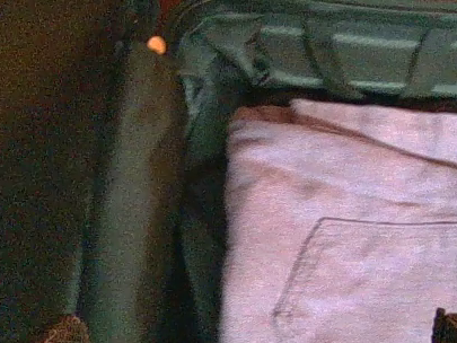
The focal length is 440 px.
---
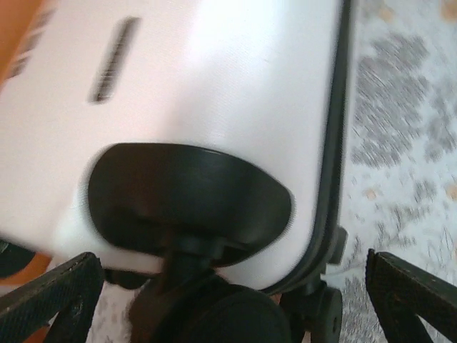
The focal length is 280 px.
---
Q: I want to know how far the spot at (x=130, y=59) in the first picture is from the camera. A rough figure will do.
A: Roughly 267mm
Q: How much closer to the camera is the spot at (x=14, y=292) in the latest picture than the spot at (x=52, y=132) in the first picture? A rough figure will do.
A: 146mm
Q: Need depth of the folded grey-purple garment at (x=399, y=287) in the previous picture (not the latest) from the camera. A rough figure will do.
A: Roughly 262mm
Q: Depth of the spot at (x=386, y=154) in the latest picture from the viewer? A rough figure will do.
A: Roughly 271mm
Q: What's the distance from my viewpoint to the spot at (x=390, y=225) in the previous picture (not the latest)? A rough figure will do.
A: Roughly 274mm
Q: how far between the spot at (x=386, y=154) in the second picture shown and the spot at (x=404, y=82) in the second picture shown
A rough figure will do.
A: Roughly 80mm
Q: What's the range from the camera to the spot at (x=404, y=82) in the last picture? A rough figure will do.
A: Roughly 283mm
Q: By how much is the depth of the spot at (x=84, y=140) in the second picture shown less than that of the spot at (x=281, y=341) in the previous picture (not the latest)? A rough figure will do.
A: 101mm
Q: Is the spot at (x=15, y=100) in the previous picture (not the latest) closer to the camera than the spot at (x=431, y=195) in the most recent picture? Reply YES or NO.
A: YES
